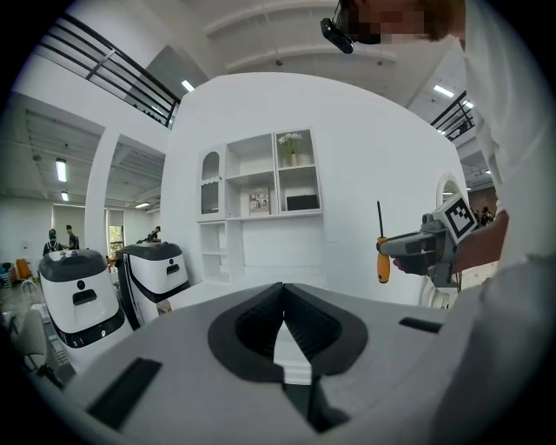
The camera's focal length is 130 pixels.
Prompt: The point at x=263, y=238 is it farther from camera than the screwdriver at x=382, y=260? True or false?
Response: True.

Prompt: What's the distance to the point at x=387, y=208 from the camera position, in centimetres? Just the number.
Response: 88.7

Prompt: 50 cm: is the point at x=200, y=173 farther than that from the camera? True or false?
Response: True.

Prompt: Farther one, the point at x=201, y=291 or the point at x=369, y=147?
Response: point at x=369, y=147

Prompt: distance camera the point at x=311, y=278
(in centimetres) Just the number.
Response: 92.7

